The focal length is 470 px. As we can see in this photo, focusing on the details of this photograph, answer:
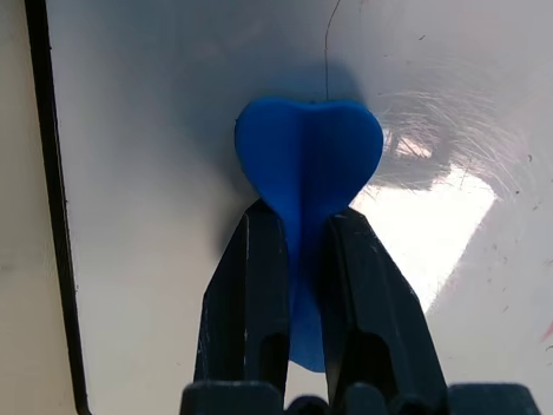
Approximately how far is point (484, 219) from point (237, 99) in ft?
0.278

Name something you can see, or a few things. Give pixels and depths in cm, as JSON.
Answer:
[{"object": "eraser", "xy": [305, 152], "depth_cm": 11.2}]

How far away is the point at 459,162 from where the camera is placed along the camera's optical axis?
136 mm

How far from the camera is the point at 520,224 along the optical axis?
14.7cm

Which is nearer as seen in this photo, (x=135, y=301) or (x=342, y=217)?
(x=342, y=217)

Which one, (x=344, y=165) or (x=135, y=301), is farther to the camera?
(x=135, y=301)

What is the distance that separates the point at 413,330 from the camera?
0.085 m

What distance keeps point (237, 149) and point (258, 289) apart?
3.8cm

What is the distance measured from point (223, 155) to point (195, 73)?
0.081 feet

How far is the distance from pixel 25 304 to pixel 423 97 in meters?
0.145

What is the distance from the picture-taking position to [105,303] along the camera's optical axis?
0.159 m

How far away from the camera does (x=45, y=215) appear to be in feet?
0.463

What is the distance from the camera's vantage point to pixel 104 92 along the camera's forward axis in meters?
0.123

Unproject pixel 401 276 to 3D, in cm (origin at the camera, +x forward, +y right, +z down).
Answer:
(9.6, 2.5, 1.4)

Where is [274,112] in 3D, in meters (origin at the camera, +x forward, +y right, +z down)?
(0.110, -0.001, -0.023)

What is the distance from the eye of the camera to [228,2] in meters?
0.113

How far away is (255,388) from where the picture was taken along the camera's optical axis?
64 millimetres

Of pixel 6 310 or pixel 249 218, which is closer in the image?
pixel 249 218
